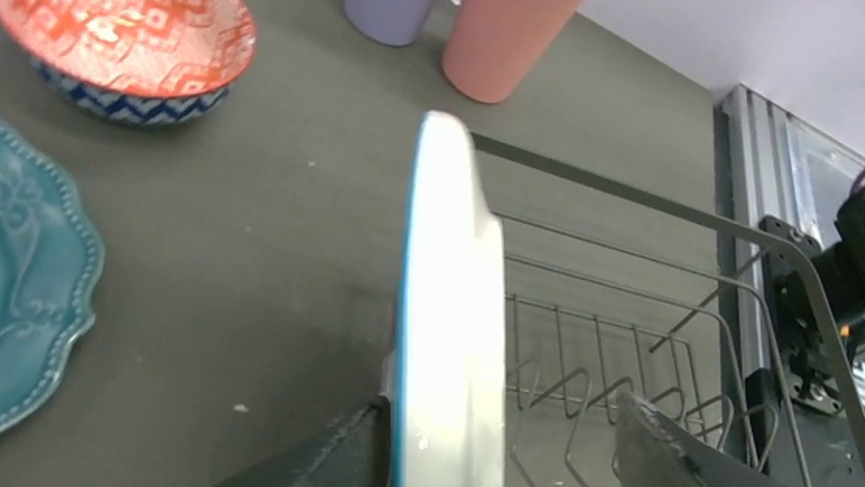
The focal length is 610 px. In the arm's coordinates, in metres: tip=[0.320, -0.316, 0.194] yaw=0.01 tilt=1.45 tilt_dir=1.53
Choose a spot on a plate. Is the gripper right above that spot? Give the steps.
Plate: at (448, 403)
Where the gripper would land: (490, 419)
Gap right in the picture ≈ -0.017 m
Gap up in the picture ≈ -0.007 m (as if seen from straight overhead; perspective puts the point's pixel above the landing spot)
Picture right, in the arm's axes = (cos(yaw), sin(yaw)) = (cos(0.01), sin(0.01)) = (1.000, 0.010)
Picture up, in the arm's axes = (-sin(yaw), cos(yaw)) = (-0.010, 1.000)
Move = gap right × picture right + gap up × picture up = -0.017 × (1.000, 0.010) + (-0.007) × (-0.010, 1.000) = (-0.017, -0.007) m
New position = tip + move = (0.320, -0.316) + (-0.017, -0.007) = (0.303, -0.323) m
Distance to move = √((-0.017)² + (-0.007)²) = 0.018 m
Lined up (within 0.02 m)? 0.018 < 0.02, so yes
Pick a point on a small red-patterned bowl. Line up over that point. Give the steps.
Small red-patterned bowl: at (143, 38)
Where the gripper would land: (490, 419)
Gap right in the picture ≈ -0.170 m
Gap up in the picture ≈ 0.272 m
Picture right, in the arm's axes = (cos(yaw), sin(yaw)) = (cos(0.01), sin(0.01)) = (1.000, 0.010)
Picture up, in the arm's axes = (-sin(yaw), cos(yaw)) = (-0.010, 1.000)
Move = gap right × picture right + gap up × picture up = -0.170 × (1.000, 0.010) + 0.272 × (-0.010, 1.000) = (-0.173, 0.270) m
New position = tip + move = (0.320, -0.316) + (-0.173, 0.270) = (0.147, -0.046) m
Distance to move = √((-0.173)² + 0.270²) = 0.321 m
Already lined up (within 0.02 m)? 0.321 ≥ 0.02, so no
